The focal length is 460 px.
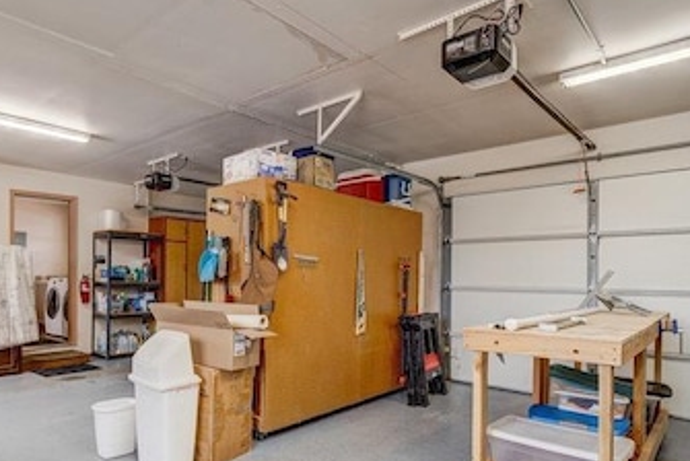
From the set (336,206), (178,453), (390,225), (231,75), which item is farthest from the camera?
(390,225)

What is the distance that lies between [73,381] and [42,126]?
2994 mm

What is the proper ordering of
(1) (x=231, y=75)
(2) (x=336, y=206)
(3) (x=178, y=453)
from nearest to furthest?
(3) (x=178, y=453)
(1) (x=231, y=75)
(2) (x=336, y=206)

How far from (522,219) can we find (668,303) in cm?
155

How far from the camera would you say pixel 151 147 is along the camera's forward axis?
17.5ft

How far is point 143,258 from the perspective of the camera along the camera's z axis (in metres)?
7.34

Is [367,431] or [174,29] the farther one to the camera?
[367,431]

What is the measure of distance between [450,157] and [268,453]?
4559 mm

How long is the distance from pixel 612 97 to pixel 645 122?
37.6 inches

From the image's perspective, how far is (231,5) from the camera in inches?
108

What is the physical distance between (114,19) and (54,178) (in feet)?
15.0

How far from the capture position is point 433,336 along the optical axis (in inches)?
217

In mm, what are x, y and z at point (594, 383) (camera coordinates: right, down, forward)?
(1695, 1143, 3789)

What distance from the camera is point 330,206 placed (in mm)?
4370

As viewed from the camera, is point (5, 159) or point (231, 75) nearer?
point (231, 75)

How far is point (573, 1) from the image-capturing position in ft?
10.5

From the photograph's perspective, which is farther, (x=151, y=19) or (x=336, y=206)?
(x=336, y=206)

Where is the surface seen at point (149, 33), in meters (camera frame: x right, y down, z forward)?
(-1.33, -1.30, 2.94)

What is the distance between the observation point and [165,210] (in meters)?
7.64

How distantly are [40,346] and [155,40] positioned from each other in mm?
5583

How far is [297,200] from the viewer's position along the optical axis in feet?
12.9

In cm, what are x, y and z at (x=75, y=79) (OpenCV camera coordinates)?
(-221, -123, 343)

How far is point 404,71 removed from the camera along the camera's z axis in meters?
3.86
